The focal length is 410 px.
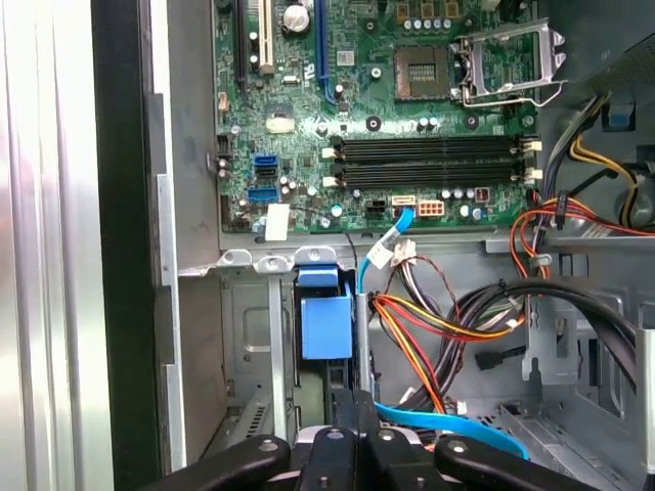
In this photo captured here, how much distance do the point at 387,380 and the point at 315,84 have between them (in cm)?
24.0

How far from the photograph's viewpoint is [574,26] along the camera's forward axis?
270 mm

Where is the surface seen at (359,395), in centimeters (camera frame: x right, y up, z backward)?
(1.2, -5.4, -15.1)

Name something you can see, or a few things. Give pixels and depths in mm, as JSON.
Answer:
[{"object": "disk", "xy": [325, 327], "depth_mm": 172}]

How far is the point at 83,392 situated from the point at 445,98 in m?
0.377

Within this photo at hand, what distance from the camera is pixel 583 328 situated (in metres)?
0.316

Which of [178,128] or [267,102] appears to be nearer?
[178,128]

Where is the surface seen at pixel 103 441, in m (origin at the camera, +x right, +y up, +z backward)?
(-0.188, -0.160, -0.336)

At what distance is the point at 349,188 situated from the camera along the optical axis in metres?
0.308

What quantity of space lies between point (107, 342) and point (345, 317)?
3.72 inches

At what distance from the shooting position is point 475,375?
1.081ft

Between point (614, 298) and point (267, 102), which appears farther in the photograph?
point (267, 102)

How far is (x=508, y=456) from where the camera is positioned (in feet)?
0.325

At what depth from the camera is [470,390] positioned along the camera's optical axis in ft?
1.082

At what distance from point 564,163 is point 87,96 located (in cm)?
38.8

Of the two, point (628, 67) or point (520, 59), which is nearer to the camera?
point (628, 67)

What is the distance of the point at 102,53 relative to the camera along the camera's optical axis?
15.3cm

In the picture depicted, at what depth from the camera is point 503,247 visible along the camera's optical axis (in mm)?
315
